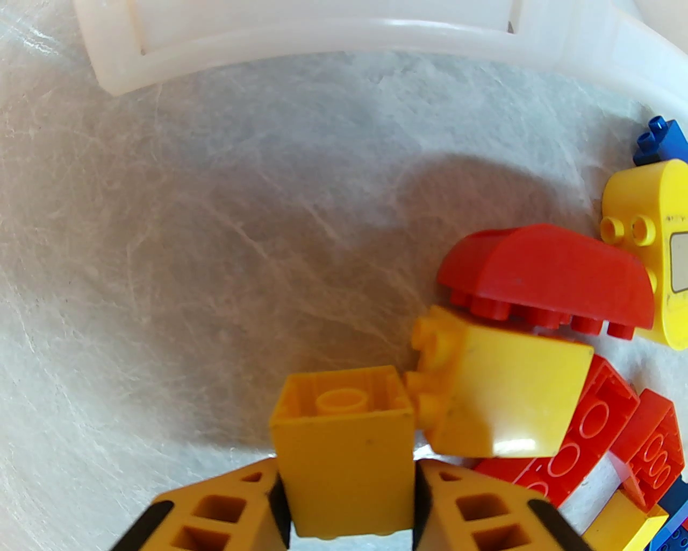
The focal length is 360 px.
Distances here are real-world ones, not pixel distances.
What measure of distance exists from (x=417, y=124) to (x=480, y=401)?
7.8 centimetres

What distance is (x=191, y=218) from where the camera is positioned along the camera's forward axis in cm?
10.0

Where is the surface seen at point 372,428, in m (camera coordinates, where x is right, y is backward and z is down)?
(0.007, -0.075, 0.030)

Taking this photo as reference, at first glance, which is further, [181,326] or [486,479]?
[181,326]

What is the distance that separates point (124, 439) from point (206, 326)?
0.203ft

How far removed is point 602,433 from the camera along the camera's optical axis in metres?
0.088

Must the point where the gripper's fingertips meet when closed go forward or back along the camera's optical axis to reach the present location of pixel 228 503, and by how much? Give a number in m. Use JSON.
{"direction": "back", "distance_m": 0.023}

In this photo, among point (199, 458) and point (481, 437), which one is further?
point (199, 458)

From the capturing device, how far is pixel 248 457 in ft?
0.356

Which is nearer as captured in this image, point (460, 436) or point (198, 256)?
point (460, 436)

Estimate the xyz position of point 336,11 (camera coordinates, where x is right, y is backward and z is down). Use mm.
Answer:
(-1, -60, -60)

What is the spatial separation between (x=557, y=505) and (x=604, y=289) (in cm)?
7.7

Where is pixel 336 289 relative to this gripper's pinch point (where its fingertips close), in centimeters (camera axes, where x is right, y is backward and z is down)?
(0.4, -1.1, -4.5)

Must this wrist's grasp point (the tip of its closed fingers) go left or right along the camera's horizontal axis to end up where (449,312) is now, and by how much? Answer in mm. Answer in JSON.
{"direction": "right", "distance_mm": 32}

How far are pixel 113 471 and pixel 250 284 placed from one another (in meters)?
0.103

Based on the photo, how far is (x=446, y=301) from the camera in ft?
0.338

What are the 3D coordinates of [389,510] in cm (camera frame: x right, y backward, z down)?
(1.2, -7.6, 5.5)

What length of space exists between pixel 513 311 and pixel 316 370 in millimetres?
58

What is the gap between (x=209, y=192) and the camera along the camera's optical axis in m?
0.099

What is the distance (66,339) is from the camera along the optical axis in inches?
4.08

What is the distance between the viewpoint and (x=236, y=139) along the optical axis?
0.318ft

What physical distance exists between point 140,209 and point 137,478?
103 millimetres

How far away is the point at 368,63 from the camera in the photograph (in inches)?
3.72

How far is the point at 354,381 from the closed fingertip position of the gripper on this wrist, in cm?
2.3

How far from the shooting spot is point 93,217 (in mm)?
99
